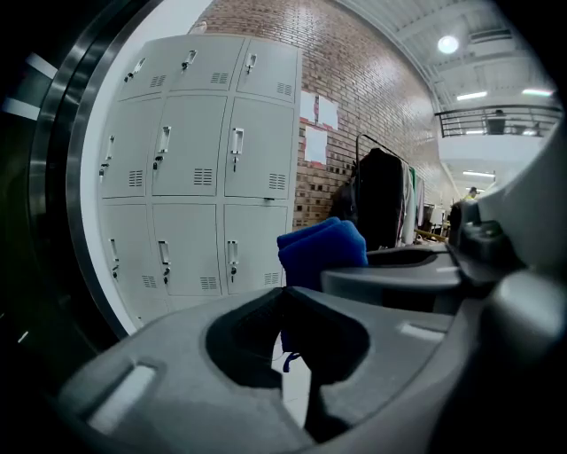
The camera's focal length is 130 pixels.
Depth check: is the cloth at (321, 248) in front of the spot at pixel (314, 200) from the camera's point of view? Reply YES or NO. YES.
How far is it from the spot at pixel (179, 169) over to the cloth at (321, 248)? Approximately 56.2 centimeters.
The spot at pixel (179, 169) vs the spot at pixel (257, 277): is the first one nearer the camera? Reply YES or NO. YES.
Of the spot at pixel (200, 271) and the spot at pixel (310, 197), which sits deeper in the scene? The spot at pixel (310, 197).
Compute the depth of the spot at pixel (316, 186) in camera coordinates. Approximately 107.7 centimeters.
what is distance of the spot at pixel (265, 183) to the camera Approximately 52.5 centimeters.
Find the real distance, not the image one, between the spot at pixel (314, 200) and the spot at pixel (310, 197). Approximately 4.5 centimeters.
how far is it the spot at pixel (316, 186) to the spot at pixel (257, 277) Approximately 84.6 centimeters.
